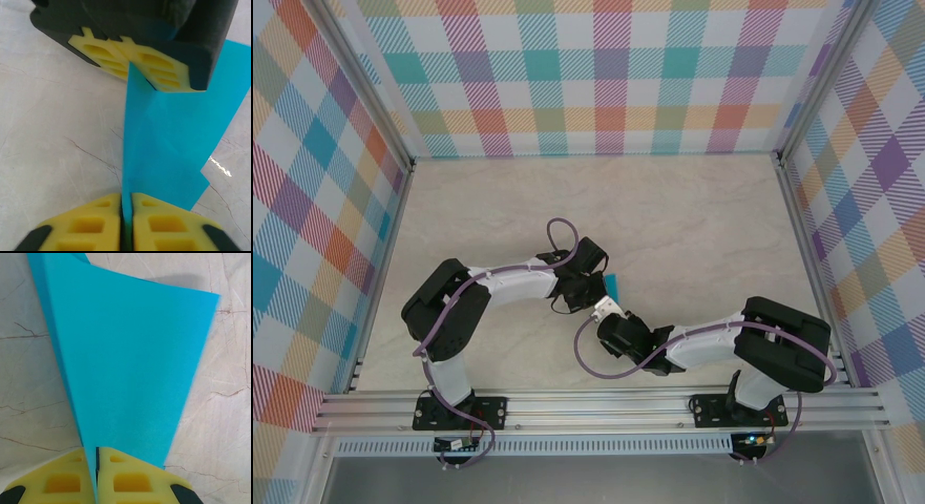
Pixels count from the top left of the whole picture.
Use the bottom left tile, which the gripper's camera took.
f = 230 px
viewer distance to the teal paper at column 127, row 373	99mm
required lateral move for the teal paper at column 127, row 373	right
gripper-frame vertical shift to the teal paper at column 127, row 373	29mm up
